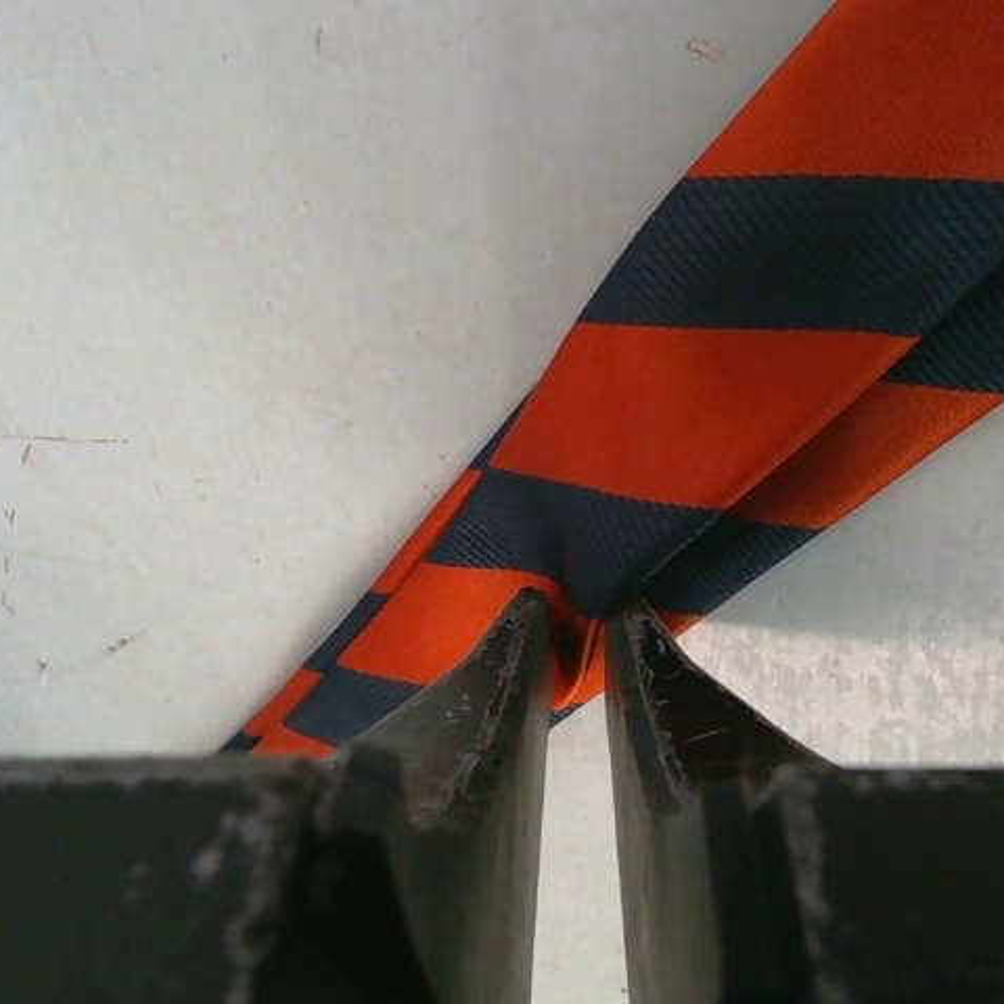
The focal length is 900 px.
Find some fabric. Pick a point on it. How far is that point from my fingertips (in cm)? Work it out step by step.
Where the fingertips would meet: at (574, 611), depth ≈ 14.9 cm
Fabric: at (992, 157), depth ≈ 10.4 cm
Ahead = object depth − fingertip depth = 10.4 − 14.9 = -4.5 cm
Right of the fingertips ≈ 4.9 cm
Down from the fingertips ≈ -5.8 cm
Total distance = √(ahead² + right² + down²) = √((-4.5)² + 4.9² + (-5.8)²) = 8.8 cm
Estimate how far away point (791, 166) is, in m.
0.112
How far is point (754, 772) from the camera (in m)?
0.078
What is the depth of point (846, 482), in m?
0.126
